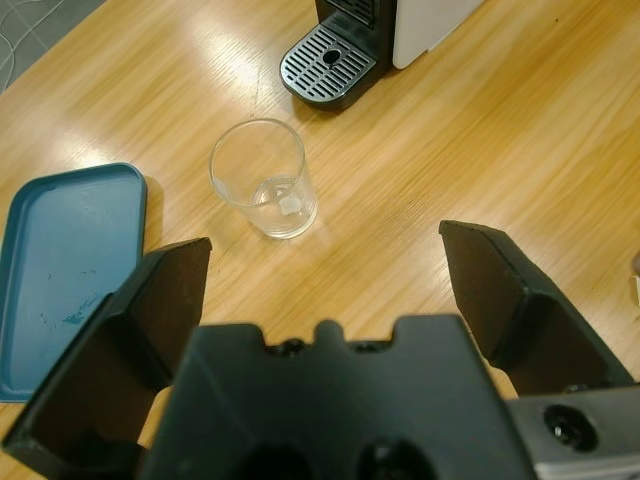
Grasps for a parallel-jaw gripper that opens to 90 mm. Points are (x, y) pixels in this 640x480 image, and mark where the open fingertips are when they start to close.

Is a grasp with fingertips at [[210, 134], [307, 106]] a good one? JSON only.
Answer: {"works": false, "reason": "misses"}

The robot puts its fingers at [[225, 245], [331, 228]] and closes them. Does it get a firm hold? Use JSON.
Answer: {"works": false, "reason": "slips"}

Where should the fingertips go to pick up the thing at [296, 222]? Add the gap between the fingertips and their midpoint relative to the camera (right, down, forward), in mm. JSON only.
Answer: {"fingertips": [[218, 206], [311, 146]], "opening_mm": 90, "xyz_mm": [-50, -67, 241]}

